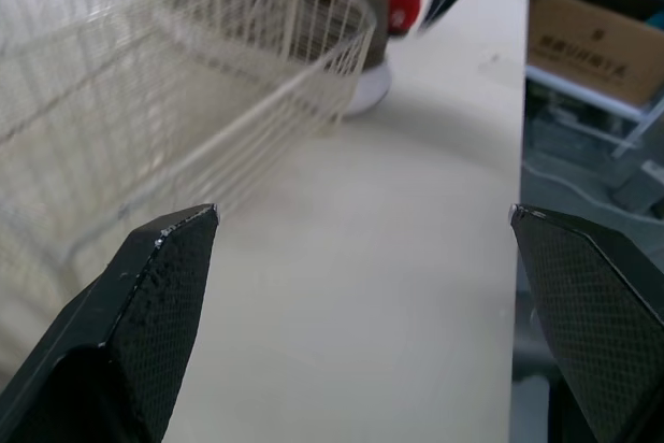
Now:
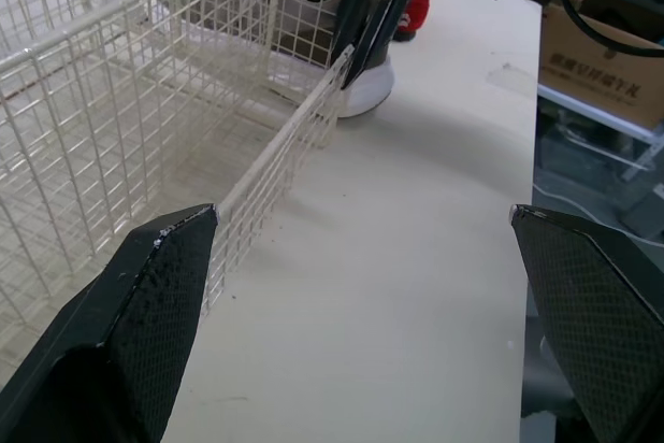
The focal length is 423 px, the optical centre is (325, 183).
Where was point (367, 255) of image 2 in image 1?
[373, 239]
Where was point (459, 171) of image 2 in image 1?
[453, 159]
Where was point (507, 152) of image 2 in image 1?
[497, 139]
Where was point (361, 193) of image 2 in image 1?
[365, 183]
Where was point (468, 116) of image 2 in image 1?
[461, 107]
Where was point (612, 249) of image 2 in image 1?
on the gripper
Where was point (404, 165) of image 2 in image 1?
[403, 155]
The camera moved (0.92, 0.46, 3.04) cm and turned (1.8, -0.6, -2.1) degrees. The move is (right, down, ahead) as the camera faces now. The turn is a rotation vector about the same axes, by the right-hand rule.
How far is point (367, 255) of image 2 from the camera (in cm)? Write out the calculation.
In image 1: (373, 239)
Lens distortion: small
With the camera's turn undone = (373, 239) rotated by (-1.8, 0.6, 2.1) degrees = (375, 254)
Shift in x = 375 - 367 = 8 px, too small to triangulate
Estimated depth ≈ 27.9 cm
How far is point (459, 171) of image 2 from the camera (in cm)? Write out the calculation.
In image 1: (453, 159)
Lens distortion: small
With the camera's turn undone = (453, 159) rotated by (-1.8, 0.6, 2.1) degrees = (458, 177)
Shift in y = 177 - 171 = 6 px, too small to triangulate
Estimated depth ≈ 35.2 cm
